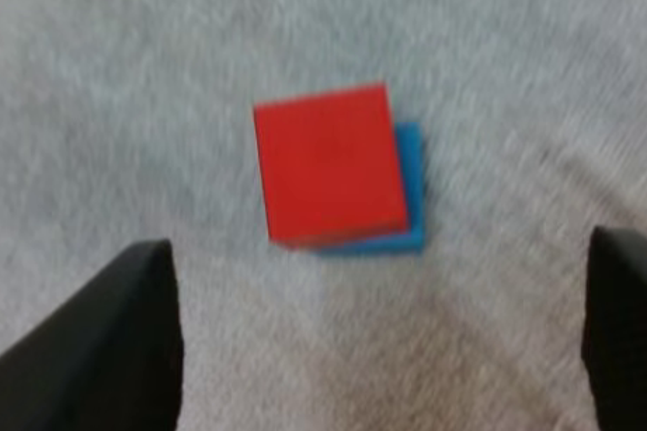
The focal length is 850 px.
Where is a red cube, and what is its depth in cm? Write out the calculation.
Position in the image: (329, 163)
Edge pixels: (261, 180), (399, 156)
Size in the image = sqrt((399 - 261)^2 + (180 - 156)^2) = 140 px
True size ≈ 4.2 cm
Depth = focal length * true size / size in the image = 850 * 4.2 / 140 = 25.5 cm
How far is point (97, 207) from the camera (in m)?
0.32
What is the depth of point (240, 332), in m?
0.30
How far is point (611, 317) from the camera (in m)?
0.11
